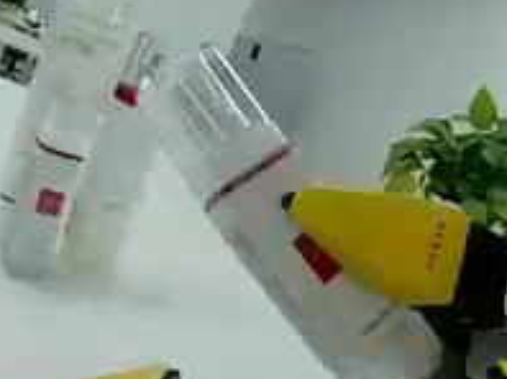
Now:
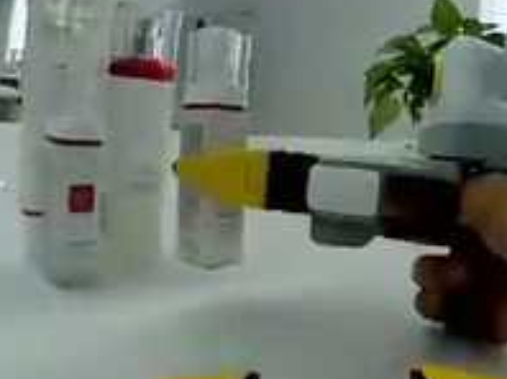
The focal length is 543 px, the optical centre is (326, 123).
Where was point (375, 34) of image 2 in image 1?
[416, 111]
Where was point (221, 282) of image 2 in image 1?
[158, 315]
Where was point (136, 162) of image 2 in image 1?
[115, 184]
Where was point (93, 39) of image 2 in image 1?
[106, 61]
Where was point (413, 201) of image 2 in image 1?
moved
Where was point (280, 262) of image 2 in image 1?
[224, 312]
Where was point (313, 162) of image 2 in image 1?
moved
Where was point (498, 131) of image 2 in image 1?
moved
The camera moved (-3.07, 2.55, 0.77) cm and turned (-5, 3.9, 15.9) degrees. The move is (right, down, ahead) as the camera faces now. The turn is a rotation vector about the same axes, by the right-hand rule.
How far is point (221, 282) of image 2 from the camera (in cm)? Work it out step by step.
Match in image 1: (158, 315)
Lens distortion: too large to triangulate
Depth by eye ≈ 31.0 cm
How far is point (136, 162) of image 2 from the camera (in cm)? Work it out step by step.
Match in image 1: (115, 184)
Lens distortion: too large to triangulate
Depth by eye ≈ 31.5 cm
